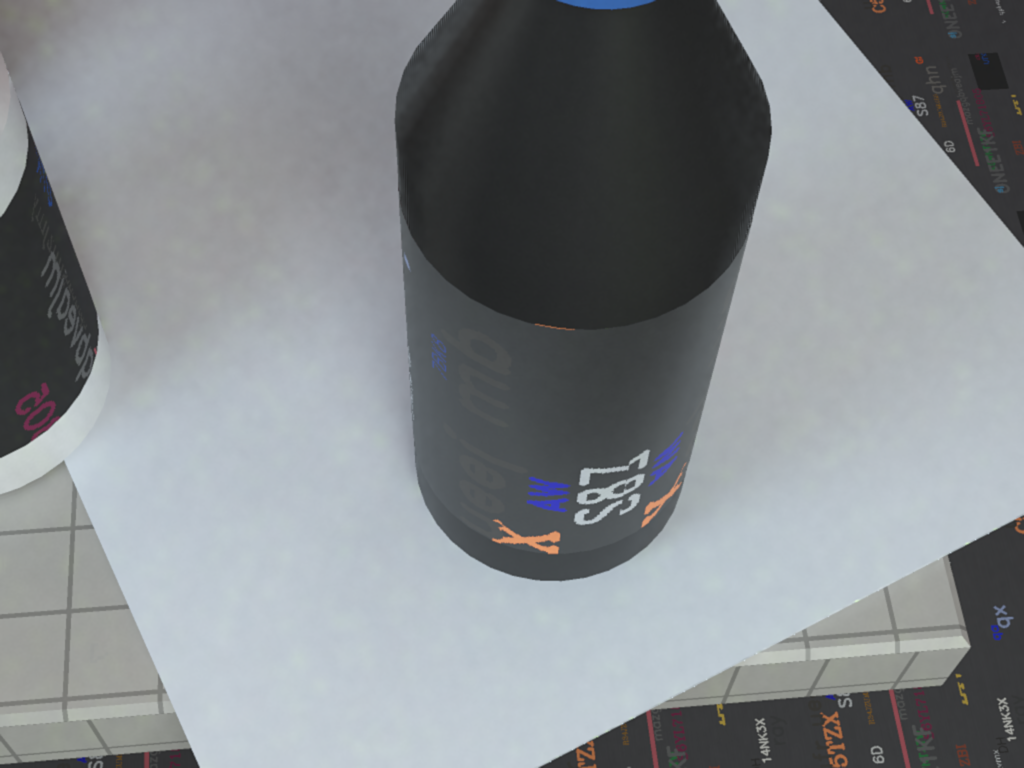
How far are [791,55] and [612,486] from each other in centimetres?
16.8

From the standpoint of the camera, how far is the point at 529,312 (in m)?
0.260

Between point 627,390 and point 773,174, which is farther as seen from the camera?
point 773,174

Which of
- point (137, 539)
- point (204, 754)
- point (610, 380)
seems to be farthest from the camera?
point (137, 539)

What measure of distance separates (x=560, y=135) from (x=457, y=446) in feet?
0.310

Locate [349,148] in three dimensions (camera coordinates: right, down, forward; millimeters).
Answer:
(-42, -60, 412)

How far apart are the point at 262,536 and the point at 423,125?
0.443 ft

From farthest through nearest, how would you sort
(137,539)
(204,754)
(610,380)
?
(137,539)
(204,754)
(610,380)

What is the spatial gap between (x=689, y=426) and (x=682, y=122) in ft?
0.305

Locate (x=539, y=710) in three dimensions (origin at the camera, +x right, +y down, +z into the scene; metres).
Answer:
(0.006, 0.069, 0.338)

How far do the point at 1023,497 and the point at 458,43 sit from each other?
191 millimetres

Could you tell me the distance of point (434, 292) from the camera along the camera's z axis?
274 mm

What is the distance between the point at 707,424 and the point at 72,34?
0.200 metres

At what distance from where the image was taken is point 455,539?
0.354 m

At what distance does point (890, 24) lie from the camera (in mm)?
1401

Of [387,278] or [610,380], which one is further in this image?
[387,278]

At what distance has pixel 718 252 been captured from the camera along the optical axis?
0.259 m

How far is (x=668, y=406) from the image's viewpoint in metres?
0.297

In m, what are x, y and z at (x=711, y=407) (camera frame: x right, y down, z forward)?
(0.047, 0.006, 0.376)

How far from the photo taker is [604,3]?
22.0cm

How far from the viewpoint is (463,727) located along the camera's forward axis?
1.101ft

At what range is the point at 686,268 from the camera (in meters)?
0.255

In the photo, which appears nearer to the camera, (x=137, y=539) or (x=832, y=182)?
(x=137, y=539)
